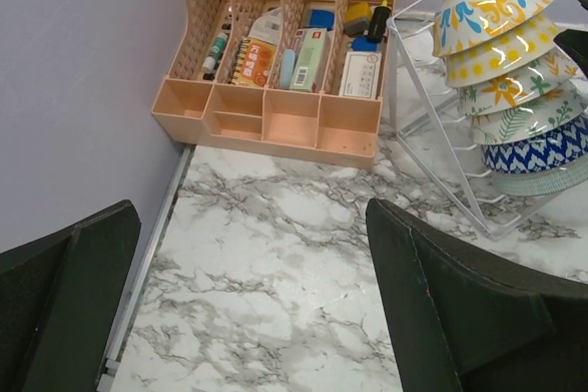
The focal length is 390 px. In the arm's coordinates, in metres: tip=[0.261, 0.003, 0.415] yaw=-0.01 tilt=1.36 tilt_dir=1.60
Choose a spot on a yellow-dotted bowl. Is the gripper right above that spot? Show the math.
Yellow-dotted bowl: at (509, 52)
Where the gripper would land: (316, 318)
Offset right in the image ≈ 0.211 m
Offset up in the image ≈ 0.209 m
Image right, in the arm's axes = (cos(yaw), sin(yaw)) = (cos(-0.01), sin(-0.01)) = (1.000, -0.010)
Image up, in the arm's axes = (-sin(yaw), cos(yaw)) = (0.010, 1.000)
Move = offset right × image right + offset up × image up = 0.211 × (1.000, -0.010) + 0.209 × (0.010, 1.000) = (0.213, 0.207) m
Target = tip + move = (0.261, 0.003) + (0.213, 0.207) = (0.474, 0.210) m
Distance to move = √(0.213² + 0.207²) = 0.297 m
Lined up (within 0.02 m)? 0.297 ≥ 0.02, so no
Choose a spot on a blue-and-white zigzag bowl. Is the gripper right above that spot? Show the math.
Blue-and-white zigzag bowl: at (560, 145)
Where the gripper would land: (316, 318)
Offset right in the image ≈ 0.265 m
Offset up in the image ≈ 0.141 m
Image right, in the arm's axes = (cos(yaw), sin(yaw)) = (cos(-0.01), sin(-0.01)) = (1.000, -0.010)
Image up, in the arm's axes = (-sin(yaw), cos(yaw)) = (0.010, 1.000)
Move = offset right × image right + offset up × image up = 0.265 × (1.000, -0.010) + 0.141 × (0.010, 1.000) = (0.266, 0.138) m
Target = tip + move = (0.261, 0.003) + (0.266, 0.138) = (0.527, 0.141) m
Distance to move = √(0.266² + 0.138²) = 0.300 m
Lined up (within 0.02 m)? 0.300 ≥ 0.02, so no
